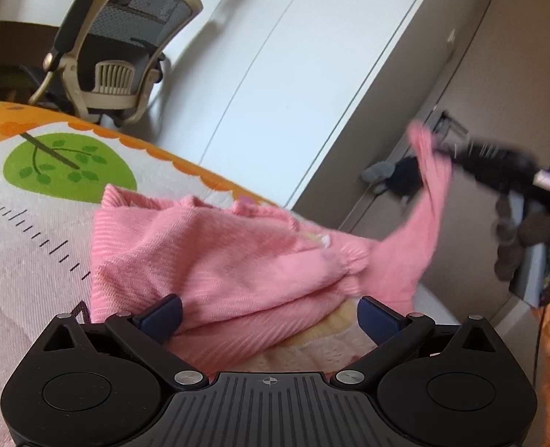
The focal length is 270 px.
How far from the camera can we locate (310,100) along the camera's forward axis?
69.5 centimetres

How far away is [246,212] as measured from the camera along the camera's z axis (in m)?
0.292

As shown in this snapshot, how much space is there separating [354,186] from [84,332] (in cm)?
102.3

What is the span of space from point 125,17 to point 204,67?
1.258 feet

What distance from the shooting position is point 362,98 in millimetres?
622

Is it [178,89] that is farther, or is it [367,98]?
[178,89]

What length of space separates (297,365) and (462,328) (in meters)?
0.107

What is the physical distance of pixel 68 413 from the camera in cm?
3.6

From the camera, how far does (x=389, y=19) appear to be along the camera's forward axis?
0.537m

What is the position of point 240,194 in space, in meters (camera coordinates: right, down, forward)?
(-0.043, -0.036, 0.340)

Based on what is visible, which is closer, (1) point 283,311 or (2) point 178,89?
(1) point 283,311

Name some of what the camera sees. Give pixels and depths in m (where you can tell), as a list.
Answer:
- printed play mat (30, 217)
- mesh office chair (121, 48)
- pink knit sweater (209, 253): 0.157 m
- white wardrobe (286, 81): 0.726 m

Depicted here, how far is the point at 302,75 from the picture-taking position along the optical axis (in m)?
0.696

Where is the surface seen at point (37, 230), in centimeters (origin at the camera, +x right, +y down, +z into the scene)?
(-16.5, 0.4, 13.8)

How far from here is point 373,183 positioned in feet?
3.546

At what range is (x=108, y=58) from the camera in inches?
26.00

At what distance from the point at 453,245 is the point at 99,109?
1.418 m

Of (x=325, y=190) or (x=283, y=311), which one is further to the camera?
(x=325, y=190)
